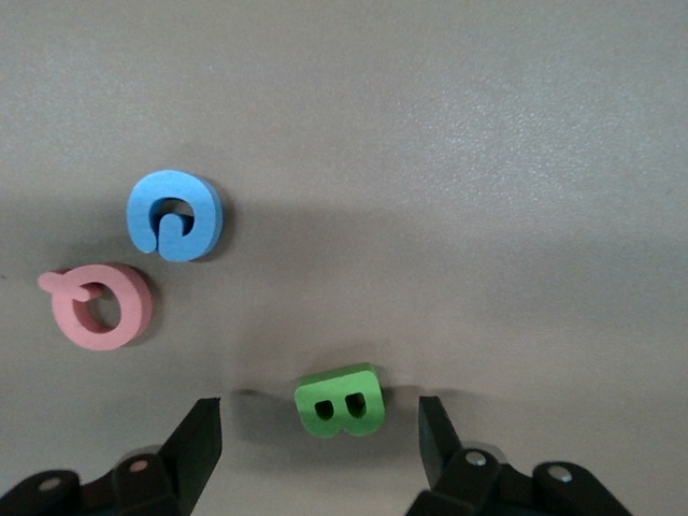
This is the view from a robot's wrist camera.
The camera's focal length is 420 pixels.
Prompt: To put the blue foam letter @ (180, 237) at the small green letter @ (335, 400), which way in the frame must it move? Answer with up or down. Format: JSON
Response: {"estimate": "down"}

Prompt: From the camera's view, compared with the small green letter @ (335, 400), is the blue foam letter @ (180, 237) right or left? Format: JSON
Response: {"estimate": "left"}

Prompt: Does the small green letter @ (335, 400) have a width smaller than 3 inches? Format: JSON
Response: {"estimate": true}

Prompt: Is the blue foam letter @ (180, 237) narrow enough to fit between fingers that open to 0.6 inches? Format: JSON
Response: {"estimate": false}

